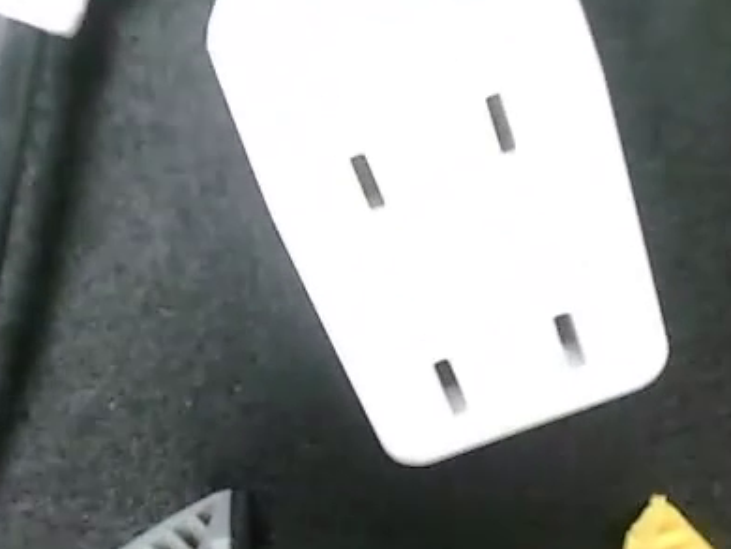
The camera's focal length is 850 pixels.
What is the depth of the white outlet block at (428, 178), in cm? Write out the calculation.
Physical size ≈ 3.0 cm
Endpoints: (280, 232), (613, 112)
Size in the image = sqrt((613 - 280)^2 + (232 - 112)^2) = 354 px
Distance from the camera = focal length * physical size / size in the image = 850 * 3.0 / 354 = 7.2 cm
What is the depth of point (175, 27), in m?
0.086
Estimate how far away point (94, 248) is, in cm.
9.7
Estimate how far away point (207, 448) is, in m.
0.110
